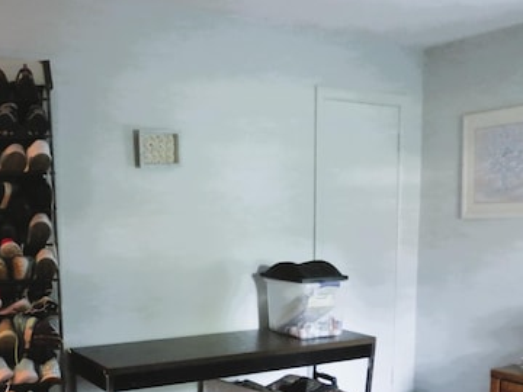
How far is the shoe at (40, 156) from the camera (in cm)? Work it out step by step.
Edges: (39, 139), (39, 172)
Real size parallel to the image plane: about 13.2 cm
Size in the image = 172 - 139 = 33 px
Focal length: about 690 px
Distance = focal length * real size / size in the image = 690 * 13.2 / 33 = 276.0 cm
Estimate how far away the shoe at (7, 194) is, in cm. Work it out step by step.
Edges: (9, 182), (4, 209)
Real size parallel to the image plane: about 11.2 cm
Size in the image = sqrt((9 - 4)^2 + (209 - 182)^2) = 27 px
Distance = focal length * real size / size in the image = 690 * 11.2 / 27 = 286.2 cm
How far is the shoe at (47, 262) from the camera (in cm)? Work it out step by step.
Edges: (46, 247), (46, 280)
Real size parallel to the image plane: about 13.6 cm
Size in the image = 280 - 247 = 33 px
Distance = focal length * real size / size in the image = 690 * 13.6 / 33 = 284.4 cm
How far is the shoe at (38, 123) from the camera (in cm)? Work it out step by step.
Edges: (36, 104), (36, 138)
Real size parallel to the image plane: about 14.1 cm
Size in the image = 138 - 104 = 34 px
Distance = focal length * real size / size in the image = 690 * 14.1 / 34 = 286.1 cm
